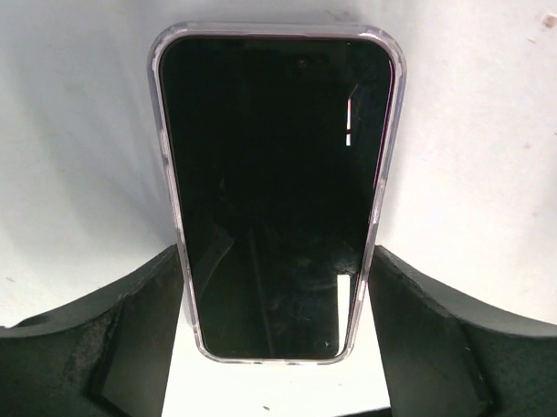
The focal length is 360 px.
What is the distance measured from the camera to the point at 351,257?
0.139 meters

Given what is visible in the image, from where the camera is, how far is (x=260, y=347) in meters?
0.168

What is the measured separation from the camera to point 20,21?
0.101 meters

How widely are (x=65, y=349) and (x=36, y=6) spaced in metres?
0.093

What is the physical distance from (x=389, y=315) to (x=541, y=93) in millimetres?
102

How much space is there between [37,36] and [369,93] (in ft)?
0.320

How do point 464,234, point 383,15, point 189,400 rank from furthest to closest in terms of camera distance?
1. point 189,400
2. point 464,234
3. point 383,15

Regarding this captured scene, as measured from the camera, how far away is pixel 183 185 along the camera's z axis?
0.408 ft

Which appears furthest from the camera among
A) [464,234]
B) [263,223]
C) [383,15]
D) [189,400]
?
[189,400]

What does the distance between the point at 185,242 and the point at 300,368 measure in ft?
0.408

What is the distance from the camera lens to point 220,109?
4.33 inches

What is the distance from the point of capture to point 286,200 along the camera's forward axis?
12.7cm

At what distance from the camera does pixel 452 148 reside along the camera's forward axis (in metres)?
0.141

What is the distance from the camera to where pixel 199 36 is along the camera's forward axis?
0.326 feet

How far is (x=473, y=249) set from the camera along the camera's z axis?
17.5 centimetres

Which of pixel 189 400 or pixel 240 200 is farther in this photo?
pixel 189 400

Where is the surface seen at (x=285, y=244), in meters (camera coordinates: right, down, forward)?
(0.003, 0.014, 0.137)

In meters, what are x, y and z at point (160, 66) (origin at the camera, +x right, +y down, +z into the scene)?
(-0.034, -0.041, 0.103)

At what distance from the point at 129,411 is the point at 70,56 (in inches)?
4.01

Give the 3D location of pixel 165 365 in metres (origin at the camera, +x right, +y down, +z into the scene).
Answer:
(-0.037, 0.052, 0.117)

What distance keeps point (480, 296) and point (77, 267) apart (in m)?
0.205

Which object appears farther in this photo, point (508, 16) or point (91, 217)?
point (91, 217)
